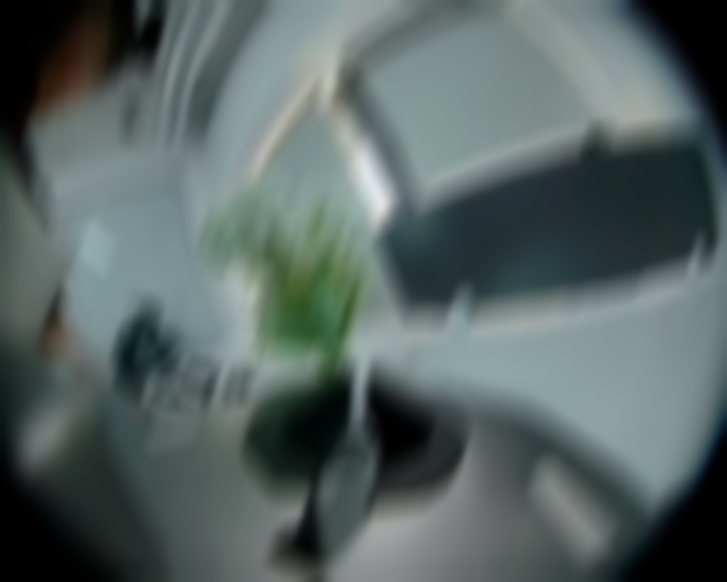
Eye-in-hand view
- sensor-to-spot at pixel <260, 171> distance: 0.843 meters
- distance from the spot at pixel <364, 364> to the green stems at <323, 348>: 0.248 meters
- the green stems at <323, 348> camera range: 0.123 meters
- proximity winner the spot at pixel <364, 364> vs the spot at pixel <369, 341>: The spot at pixel <364, 364>
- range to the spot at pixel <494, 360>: 0.203 meters
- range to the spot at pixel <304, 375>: 0.373 meters
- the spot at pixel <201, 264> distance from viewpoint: 1.077 meters
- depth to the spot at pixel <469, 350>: 0.248 meters
